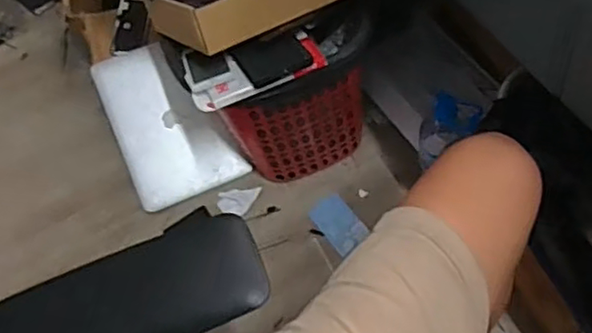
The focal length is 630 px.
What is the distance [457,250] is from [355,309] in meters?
0.109

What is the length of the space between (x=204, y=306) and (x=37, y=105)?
3.535 feet

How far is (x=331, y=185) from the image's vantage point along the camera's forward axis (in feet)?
4.115

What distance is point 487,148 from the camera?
62.6cm

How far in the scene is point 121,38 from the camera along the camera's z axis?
131.8cm

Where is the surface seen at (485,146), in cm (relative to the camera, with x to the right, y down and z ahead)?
(19.8, -2.1, 63.2)

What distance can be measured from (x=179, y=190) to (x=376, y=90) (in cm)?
43.8

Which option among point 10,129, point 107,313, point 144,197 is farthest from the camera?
point 10,129

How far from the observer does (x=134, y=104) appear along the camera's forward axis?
1.288 meters

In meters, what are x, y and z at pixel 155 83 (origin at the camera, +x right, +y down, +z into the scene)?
(-0.277, -0.170, 1.294)

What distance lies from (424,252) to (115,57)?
934mm

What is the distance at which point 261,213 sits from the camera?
124.9 centimetres

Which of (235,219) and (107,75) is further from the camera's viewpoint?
(107,75)

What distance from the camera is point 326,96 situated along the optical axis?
40.91 inches

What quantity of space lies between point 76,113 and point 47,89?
11.8 cm

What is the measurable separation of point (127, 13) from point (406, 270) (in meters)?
0.974

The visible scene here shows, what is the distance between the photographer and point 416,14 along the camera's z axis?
3.882ft

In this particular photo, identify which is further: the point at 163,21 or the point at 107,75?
the point at 107,75

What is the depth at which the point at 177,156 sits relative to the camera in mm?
1294

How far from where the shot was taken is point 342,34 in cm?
108.8

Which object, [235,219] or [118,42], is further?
[118,42]

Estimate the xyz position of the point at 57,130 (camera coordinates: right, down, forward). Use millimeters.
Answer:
(-500, -81, 1406)

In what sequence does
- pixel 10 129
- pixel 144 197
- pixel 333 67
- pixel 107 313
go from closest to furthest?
pixel 107 313
pixel 333 67
pixel 144 197
pixel 10 129
